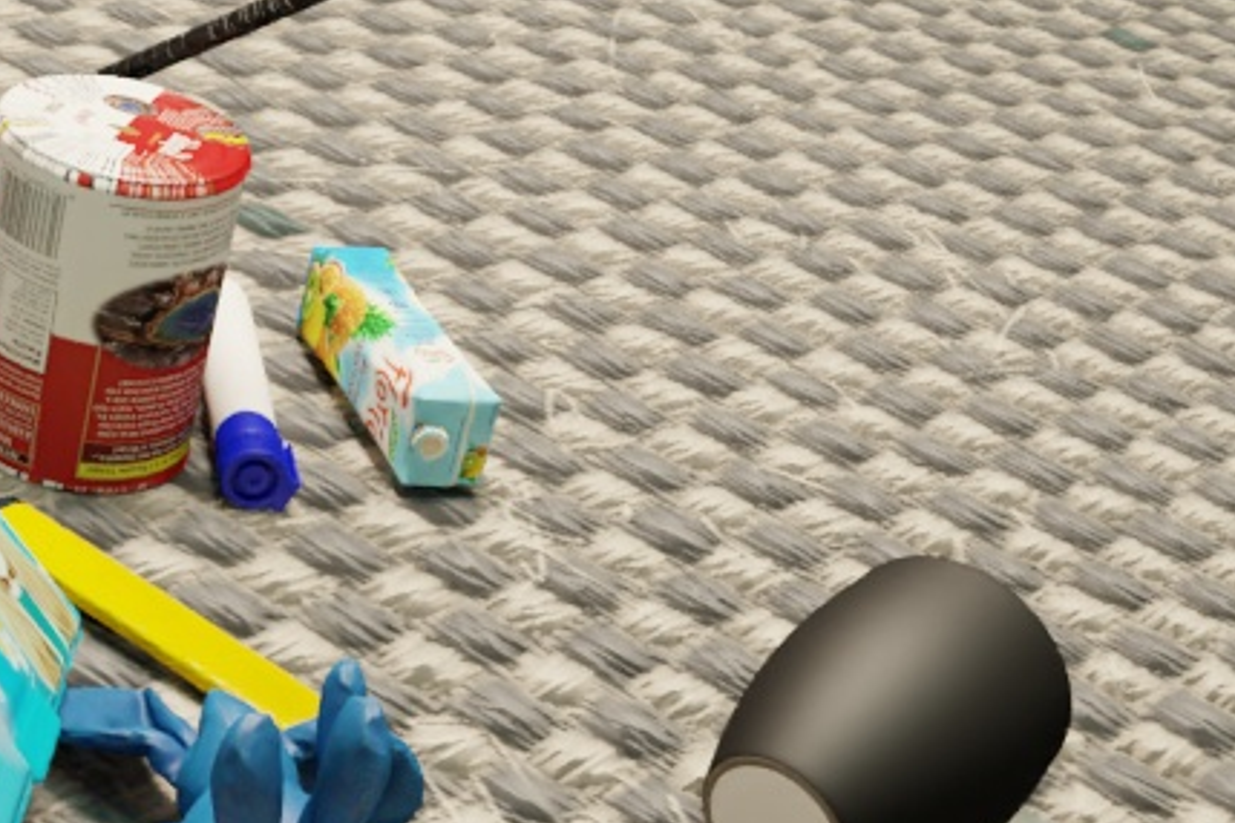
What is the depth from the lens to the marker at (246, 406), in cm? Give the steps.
Edges: (222, 283), (285, 506)
Actual span across the view ≈ 8.5 cm
Span in the image = √((285 − 222)² + (506 − 283)²) = 232 px
Focal length ≈ 2640 px
Depth = focal length × actual span / span in the image = 2640 × 8.5 / 232 = 96.7 cm
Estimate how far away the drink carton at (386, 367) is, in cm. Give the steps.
Edges: (318, 246), (478, 483)
Actual span across the view ≈ 10.7 cm
Span in the image = √((478 − 318)² + (483 − 246)²) = 286 px
Depth = focal length × actual span / span in the image = 2640 × 10.7 / 286 = 98.8 cm
